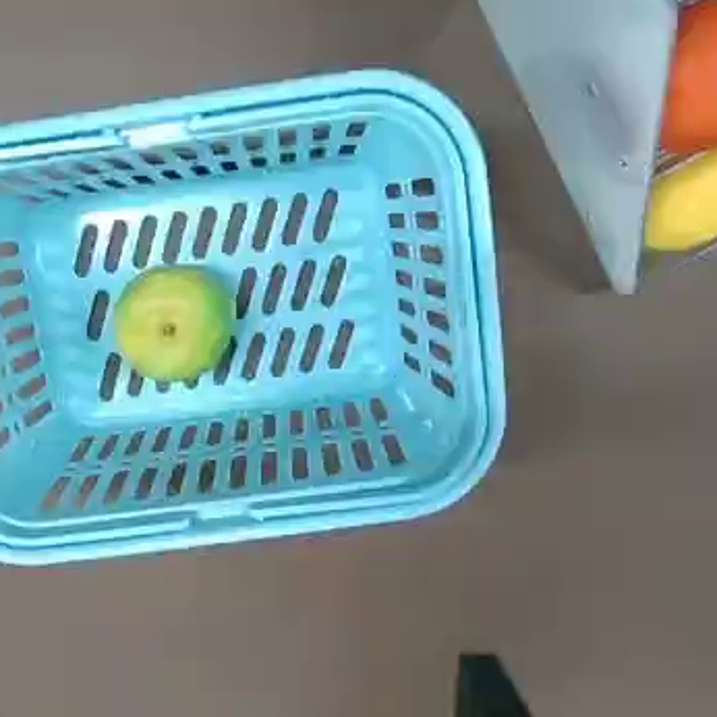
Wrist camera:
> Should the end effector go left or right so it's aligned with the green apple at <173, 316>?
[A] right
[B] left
[B]
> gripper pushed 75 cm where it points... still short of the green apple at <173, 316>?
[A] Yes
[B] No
[B]
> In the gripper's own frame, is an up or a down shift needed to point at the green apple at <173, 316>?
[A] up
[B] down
[A]
